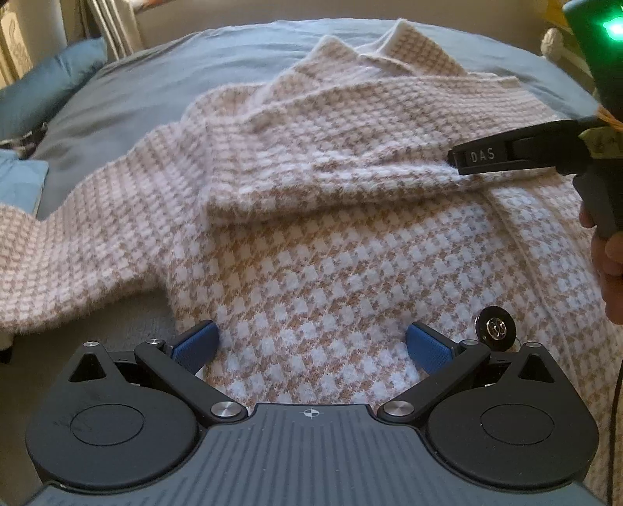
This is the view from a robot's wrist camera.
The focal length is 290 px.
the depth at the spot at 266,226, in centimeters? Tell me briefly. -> From where the picture was taken, the spot at 266,226 is about 17.4 centimeters away.
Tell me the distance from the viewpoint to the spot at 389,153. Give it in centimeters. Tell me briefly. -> The spot at 389,153 appears at a camera distance of 19.9 centimeters.
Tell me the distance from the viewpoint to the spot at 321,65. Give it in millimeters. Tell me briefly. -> The spot at 321,65 is at a depth of 291 millimeters.
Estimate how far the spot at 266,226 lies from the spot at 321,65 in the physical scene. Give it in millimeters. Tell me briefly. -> Measured in 3D, the distance from the spot at 321,65 to the spot at 266,226 is 240 millimeters.
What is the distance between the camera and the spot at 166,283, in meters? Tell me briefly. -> From the lens, the spot at 166,283 is about 0.155 meters away.
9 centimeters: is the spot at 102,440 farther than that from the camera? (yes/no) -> No
